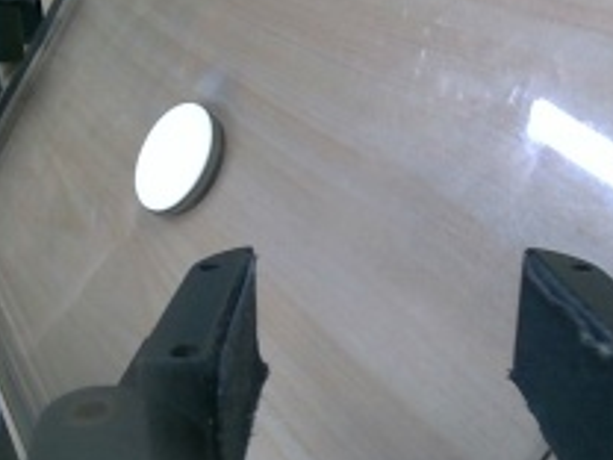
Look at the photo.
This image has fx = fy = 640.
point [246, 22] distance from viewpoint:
0.205 metres
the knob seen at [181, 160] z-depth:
0.197 metres
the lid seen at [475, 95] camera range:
0.137 metres
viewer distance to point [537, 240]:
0.118 metres
